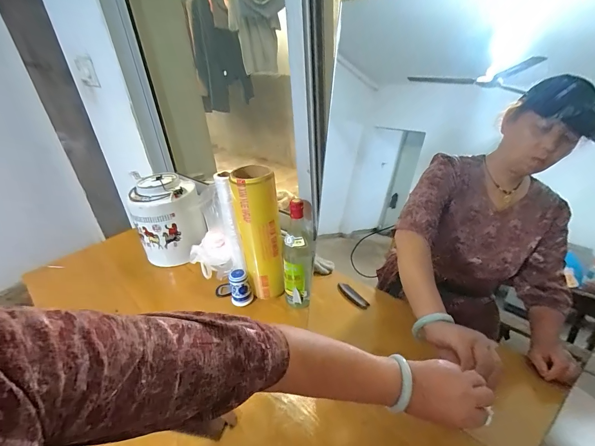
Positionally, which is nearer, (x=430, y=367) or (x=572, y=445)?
(x=430, y=367)

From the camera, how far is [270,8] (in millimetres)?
1830

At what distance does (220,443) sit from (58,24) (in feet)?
5.23

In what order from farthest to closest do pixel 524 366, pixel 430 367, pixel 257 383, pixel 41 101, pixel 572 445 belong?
pixel 41 101 → pixel 524 366 → pixel 572 445 → pixel 430 367 → pixel 257 383

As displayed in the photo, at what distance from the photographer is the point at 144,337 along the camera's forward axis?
245 millimetres

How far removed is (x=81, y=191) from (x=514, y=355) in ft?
8.82

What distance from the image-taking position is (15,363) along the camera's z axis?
172 mm

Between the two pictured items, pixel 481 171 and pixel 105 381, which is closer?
pixel 105 381

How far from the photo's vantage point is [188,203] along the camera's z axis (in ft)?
2.48

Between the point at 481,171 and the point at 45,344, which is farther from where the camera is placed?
the point at 481,171

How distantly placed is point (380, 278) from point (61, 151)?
7.440 feet

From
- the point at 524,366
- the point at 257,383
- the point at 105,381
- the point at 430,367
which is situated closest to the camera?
the point at 105,381

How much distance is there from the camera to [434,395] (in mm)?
387

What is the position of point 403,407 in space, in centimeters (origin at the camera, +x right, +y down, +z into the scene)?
(14.2, 24.8, 40.3)

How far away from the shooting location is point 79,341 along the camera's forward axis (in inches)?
8.13

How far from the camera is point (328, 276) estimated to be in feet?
3.40

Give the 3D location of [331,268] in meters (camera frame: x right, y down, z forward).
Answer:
(0.112, 0.151, 1.000)

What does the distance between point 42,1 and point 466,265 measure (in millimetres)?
1811

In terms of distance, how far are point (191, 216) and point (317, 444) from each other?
1.824ft

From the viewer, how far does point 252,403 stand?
51.4 centimetres

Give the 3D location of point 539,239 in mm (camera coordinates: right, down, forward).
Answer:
(647, 45, 803)

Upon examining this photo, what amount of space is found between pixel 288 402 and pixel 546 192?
824 mm

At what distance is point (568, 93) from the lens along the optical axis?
2.114 ft
